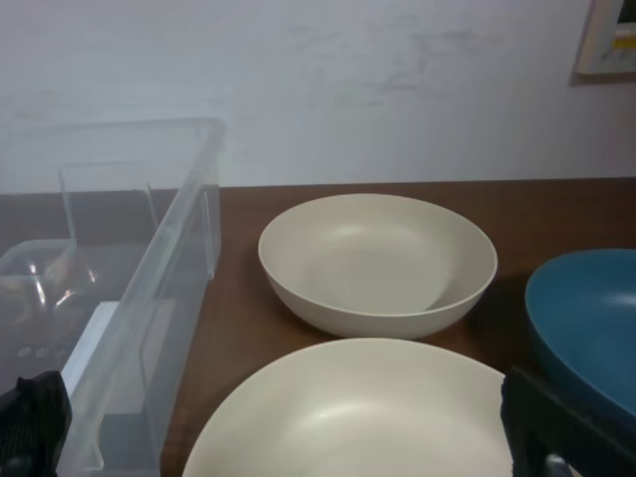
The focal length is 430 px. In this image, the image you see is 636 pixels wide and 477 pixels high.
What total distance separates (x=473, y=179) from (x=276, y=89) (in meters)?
0.305

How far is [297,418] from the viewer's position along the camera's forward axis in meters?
0.268

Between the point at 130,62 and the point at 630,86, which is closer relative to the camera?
the point at 130,62

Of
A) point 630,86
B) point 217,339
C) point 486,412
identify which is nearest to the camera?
point 486,412

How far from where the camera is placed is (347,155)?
0.609m

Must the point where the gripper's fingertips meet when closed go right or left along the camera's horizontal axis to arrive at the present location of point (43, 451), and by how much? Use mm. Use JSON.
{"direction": "left", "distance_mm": 46}

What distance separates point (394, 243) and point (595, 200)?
0.960 ft

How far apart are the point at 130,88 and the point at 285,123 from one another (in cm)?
21.2

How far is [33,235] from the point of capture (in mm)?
469

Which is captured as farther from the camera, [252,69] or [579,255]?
[252,69]

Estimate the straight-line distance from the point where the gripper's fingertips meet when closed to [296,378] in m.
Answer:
0.186

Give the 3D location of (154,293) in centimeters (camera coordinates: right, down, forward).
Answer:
(-7.6, 2.6, 19.4)

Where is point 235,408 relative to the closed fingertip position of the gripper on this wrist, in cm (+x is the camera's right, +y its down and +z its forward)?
(-3.9, 6.5, 15.2)

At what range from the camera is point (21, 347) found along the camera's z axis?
0.332 m

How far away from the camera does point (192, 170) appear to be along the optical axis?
0.306m

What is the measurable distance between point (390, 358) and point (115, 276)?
29.0cm

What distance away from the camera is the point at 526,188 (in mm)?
607

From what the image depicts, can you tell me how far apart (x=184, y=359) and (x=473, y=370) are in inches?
7.86

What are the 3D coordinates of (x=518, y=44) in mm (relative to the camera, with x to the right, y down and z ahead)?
(243, -237, 546)

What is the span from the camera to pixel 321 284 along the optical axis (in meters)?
0.414

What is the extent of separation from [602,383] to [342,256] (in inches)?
9.17

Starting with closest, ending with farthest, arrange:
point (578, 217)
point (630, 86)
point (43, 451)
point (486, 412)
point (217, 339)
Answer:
point (43, 451), point (486, 412), point (217, 339), point (578, 217), point (630, 86)

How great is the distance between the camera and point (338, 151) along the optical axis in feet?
1.986

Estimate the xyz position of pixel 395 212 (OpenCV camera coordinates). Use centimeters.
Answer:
(8.1, -2.8, 47.0)

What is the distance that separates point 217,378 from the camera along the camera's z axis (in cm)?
31.3

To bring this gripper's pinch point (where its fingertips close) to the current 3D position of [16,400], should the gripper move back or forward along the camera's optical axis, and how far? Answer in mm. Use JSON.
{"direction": "back", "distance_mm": 20}

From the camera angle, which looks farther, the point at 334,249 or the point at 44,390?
the point at 334,249
